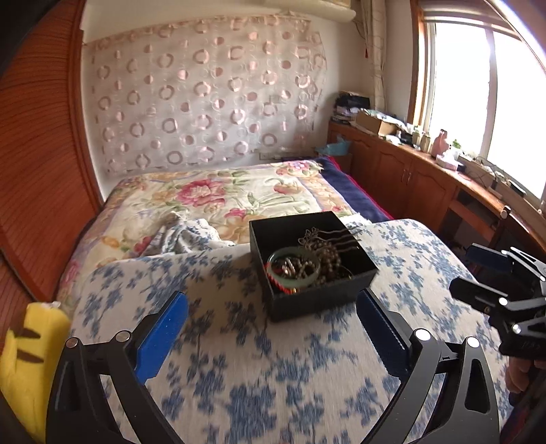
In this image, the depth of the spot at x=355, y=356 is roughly 0.19 m.
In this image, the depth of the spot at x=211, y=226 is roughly 0.78 m.
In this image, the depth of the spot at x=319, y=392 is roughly 0.16 m.
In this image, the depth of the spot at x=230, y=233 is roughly 0.78 m.
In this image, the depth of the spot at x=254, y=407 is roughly 0.15 m.
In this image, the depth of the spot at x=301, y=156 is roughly 2.08 m.
